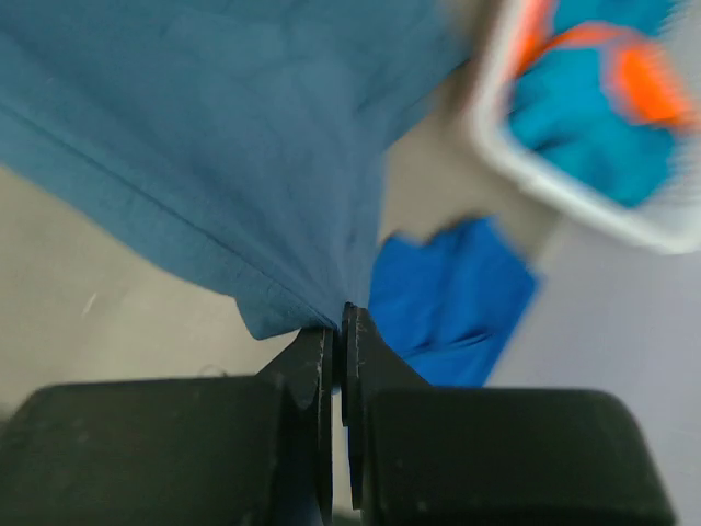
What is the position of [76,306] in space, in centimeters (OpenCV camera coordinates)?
(-20.7, 3.3, 31.9)

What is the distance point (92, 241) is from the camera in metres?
0.315

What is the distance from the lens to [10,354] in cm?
31.0

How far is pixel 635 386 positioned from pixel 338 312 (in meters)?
0.360

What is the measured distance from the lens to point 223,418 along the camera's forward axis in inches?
1.29

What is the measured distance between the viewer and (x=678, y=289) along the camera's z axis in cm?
37.8

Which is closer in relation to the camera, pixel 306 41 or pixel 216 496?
pixel 216 496

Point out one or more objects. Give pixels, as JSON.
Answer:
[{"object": "cloth", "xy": [219, 143]}]

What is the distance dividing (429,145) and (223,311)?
0.765 feet

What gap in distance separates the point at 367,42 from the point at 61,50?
218 millimetres

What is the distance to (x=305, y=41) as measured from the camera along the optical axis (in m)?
0.332

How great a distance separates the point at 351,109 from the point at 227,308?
190 mm

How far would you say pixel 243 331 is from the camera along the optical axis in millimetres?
363

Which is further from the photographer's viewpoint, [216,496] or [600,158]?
[600,158]

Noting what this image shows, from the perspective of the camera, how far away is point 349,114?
0.336 metres

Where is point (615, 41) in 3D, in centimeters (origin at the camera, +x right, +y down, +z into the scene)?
(20.5, -17.2, 33.0)

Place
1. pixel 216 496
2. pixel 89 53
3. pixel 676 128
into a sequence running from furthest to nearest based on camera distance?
pixel 676 128 > pixel 89 53 > pixel 216 496

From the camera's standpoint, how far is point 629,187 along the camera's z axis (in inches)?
14.11
